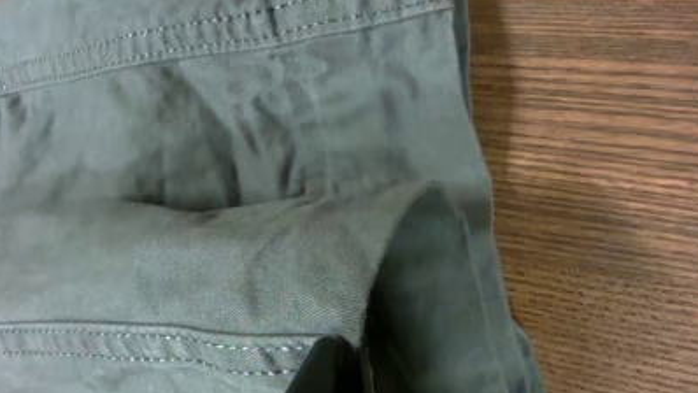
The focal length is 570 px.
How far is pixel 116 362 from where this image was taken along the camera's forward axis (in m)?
0.18

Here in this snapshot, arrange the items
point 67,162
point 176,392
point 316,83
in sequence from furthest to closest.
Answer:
1. point 67,162
2. point 176,392
3. point 316,83

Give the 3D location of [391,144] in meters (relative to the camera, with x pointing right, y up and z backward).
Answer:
(0.011, 0.013, -0.145)

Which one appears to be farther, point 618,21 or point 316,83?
point 316,83

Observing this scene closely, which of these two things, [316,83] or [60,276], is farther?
[60,276]

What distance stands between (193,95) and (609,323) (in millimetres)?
128

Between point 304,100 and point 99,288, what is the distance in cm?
8.6

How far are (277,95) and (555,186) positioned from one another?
0.08 m

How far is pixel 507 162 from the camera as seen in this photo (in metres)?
0.14

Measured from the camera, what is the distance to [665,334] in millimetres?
133

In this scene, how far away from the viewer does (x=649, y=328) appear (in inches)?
5.29

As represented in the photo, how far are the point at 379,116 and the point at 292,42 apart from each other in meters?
0.03

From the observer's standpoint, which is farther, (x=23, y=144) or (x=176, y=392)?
(x=23, y=144)

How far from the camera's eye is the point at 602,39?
0.423ft

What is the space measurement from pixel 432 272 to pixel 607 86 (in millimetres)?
59

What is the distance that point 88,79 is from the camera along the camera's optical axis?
0.610 ft

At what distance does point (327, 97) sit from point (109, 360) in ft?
0.35

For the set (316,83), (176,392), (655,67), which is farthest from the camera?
(176,392)

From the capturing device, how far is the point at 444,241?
0.13 metres

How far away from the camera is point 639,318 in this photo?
0.14m

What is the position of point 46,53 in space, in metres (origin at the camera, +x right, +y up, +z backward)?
(-0.105, 0.050, -0.194)

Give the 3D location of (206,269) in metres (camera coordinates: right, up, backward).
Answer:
(-0.038, -0.019, -0.155)

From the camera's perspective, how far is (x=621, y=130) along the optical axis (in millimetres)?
130
